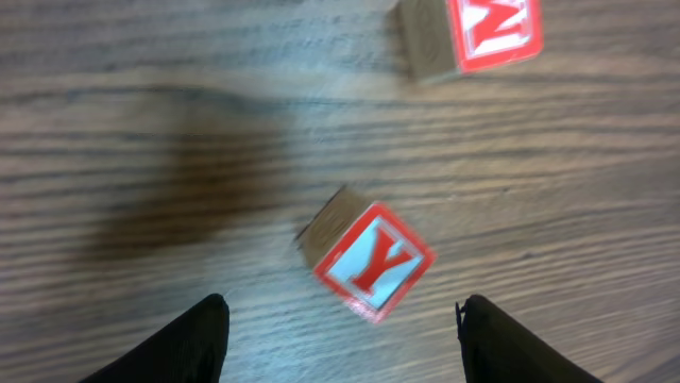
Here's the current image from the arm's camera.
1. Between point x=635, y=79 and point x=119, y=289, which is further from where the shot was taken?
Between point x=119, y=289 and point x=635, y=79, the one lying at greater depth is point x=635, y=79.
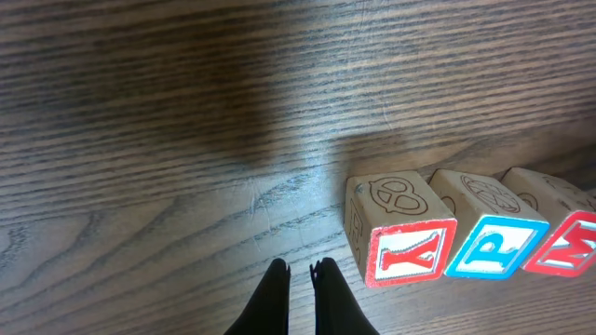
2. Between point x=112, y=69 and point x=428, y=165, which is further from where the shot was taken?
Between point x=428, y=165 and point x=112, y=69, the one lying at greater depth is point x=428, y=165.
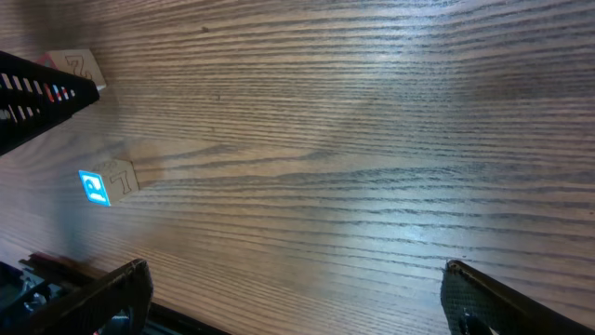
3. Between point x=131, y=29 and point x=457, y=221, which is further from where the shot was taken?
Between point x=457, y=221 and point x=131, y=29, the one lying at greater depth is point x=131, y=29.
